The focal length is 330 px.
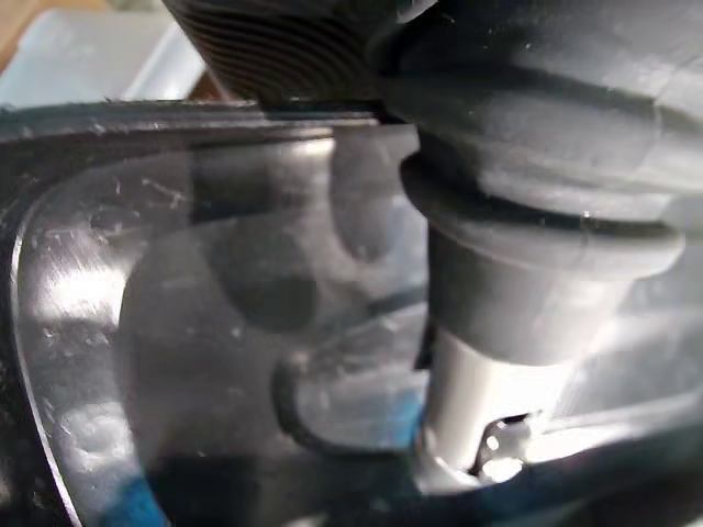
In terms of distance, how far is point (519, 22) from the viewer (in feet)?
0.165

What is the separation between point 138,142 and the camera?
0.079 metres

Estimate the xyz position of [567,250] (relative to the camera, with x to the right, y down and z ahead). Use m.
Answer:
(0.034, -0.004, 0.056)

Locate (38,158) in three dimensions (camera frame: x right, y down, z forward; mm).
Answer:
(-66, -23, 67)

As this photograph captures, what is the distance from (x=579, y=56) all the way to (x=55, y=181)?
0.509 ft

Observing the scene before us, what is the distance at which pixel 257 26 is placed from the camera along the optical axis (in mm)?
94

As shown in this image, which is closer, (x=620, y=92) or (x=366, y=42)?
(x=620, y=92)

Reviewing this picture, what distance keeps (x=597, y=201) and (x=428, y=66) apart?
37 mm

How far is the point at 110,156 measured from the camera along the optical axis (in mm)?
85

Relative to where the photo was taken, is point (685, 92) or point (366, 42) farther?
point (366, 42)

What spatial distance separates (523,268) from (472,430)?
0.070 meters

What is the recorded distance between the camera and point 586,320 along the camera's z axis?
0.080 metres

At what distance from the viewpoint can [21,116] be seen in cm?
5.5

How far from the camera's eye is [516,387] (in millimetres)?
99

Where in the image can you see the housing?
[165, 329]

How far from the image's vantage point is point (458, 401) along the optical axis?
0.109 m

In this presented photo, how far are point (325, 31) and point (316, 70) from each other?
0.59 inches

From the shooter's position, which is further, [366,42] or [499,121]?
[366,42]
